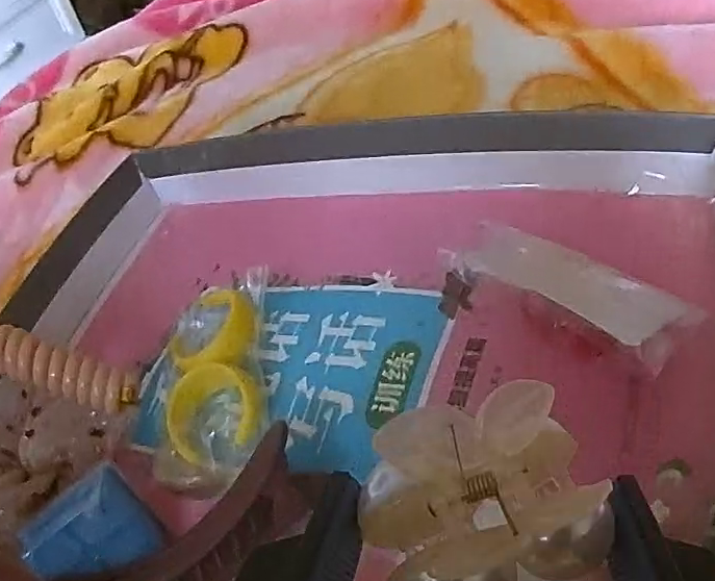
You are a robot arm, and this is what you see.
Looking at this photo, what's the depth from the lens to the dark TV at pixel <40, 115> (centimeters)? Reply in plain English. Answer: I can't spot any dark TV.
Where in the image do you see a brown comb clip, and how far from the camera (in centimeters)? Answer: <177, 572>, 16.5 cm
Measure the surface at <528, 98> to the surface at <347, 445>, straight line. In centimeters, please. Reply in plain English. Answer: The surface at <528, 98> and the surface at <347, 445> sit about 21.3 cm from each other.
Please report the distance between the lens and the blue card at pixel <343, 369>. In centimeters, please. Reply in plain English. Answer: The depth of the blue card at pixel <343, 369> is 22.1 cm.
